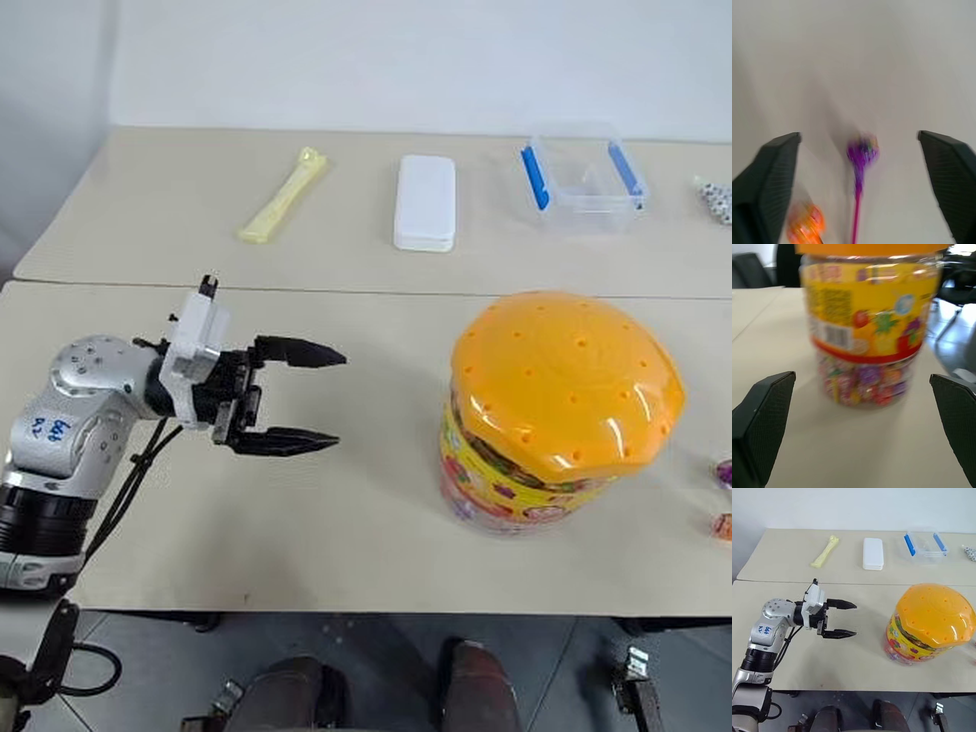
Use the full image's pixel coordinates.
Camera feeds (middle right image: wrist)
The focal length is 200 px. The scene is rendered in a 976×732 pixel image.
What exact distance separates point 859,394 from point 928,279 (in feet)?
0.48

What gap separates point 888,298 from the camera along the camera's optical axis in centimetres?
17.5

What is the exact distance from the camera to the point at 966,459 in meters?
0.07

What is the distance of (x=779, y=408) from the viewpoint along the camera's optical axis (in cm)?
7.9

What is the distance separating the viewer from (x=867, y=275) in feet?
0.55

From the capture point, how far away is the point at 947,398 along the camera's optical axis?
0.288ft

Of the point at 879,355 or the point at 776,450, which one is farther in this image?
the point at 879,355

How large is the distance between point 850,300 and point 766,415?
0.14 m

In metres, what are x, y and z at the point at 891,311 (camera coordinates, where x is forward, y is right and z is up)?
(0.180, 0.034, 0.049)

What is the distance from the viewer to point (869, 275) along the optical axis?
0.17 metres

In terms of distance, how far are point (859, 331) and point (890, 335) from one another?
0.03m

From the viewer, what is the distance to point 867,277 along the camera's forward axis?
169 millimetres

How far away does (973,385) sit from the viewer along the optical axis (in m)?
0.08

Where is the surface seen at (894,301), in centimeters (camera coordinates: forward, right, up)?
(17.5, 3.5, 5.7)

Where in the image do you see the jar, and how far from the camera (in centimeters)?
[870,321], 19.0 centimeters

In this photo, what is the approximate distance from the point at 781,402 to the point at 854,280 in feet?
0.44

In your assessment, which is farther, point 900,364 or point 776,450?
point 900,364
